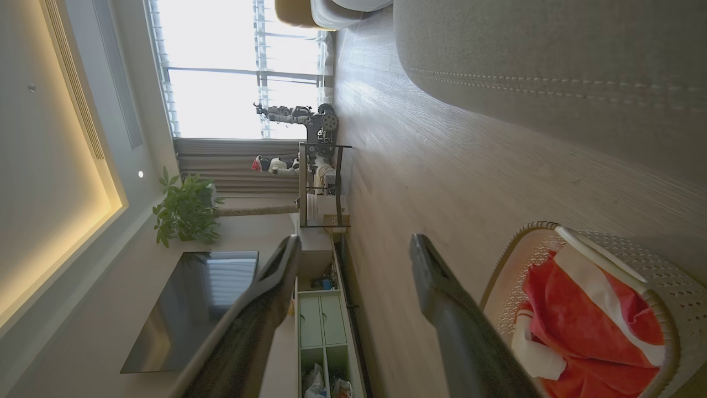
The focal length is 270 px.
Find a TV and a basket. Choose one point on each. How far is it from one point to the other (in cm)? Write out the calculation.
TV: at (193, 309), depth ≈ 224.1 cm
Basket: at (635, 260), depth ≈ 32.8 cm
Difference across the image ≈ 185.2 cm
Depth difference = 224.1 − 32.8 = 191.3 cm
Straight-line distance = √(difference across the image² + depth difference²) = √(185.2² + 191.3²) = 266.3 cm
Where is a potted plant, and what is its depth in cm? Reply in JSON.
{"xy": [185, 210], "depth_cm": 337.8}
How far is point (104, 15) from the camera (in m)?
2.917
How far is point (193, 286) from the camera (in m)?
2.463
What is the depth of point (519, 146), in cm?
60.6
